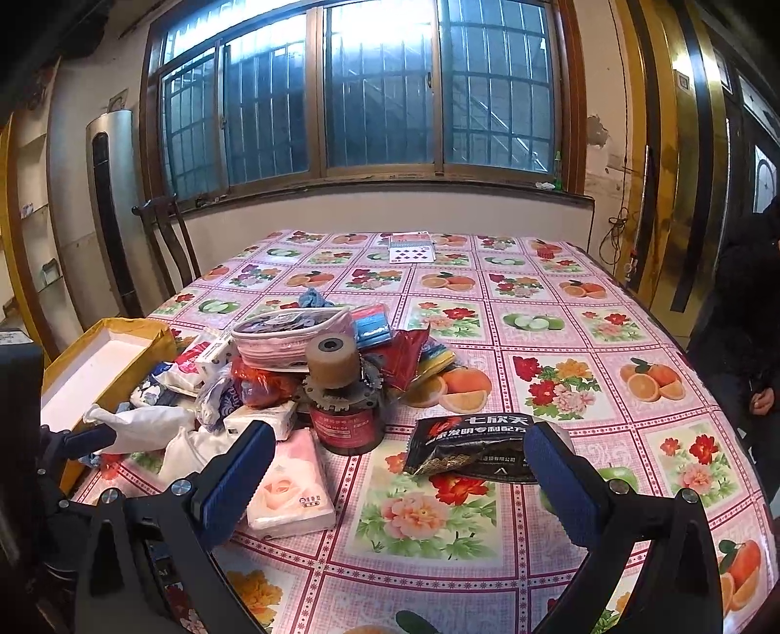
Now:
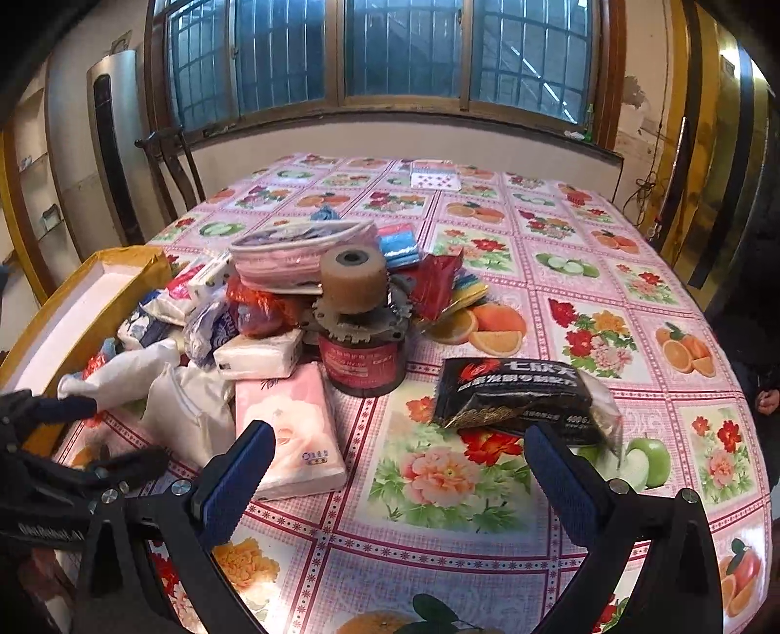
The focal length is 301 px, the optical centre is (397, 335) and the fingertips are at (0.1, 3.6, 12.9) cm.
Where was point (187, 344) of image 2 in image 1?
[199, 412]
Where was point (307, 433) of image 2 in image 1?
[302, 484]
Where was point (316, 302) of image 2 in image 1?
[305, 378]
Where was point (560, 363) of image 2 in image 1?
[518, 414]
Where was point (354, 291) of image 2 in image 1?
[332, 371]
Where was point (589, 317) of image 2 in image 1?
[552, 367]
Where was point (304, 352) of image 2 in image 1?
[298, 419]
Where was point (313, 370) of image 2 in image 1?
[306, 434]
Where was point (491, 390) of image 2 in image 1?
[450, 442]
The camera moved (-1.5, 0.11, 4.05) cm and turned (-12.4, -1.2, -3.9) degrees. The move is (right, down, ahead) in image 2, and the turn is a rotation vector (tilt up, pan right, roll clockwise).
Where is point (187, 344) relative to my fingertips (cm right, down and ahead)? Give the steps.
Match in image 1: (199, 412)
Lens distortion: too large to triangulate
Estimated depth ≈ 16.6 cm
Right of the camera ≈ -14.1 cm
Down from the camera ≈ 0.6 cm
From the fingertips = (right, down, depth) - fingertips = (-14.1, 0.6, 16.6) - (0.1, 3.6, 12.9) = (-14.2, -3.0, 3.7) cm
Between the fingers? no
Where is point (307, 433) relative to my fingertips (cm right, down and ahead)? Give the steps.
Match in image 1: (302, 484)
Lens distortion: too large to triangulate
Estimated depth ≈ 14.4 cm
Right of the camera ≈ -4.7 cm
Down from the camera ≈ 5.0 cm
From the fingertips = (right, down, depth) - fingertips = (-4.7, 5.0, 14.4) - (0.1, 3.6, 12.9) = (-4.8, 1.4, 1.5) cm
Between the fingers? maybe
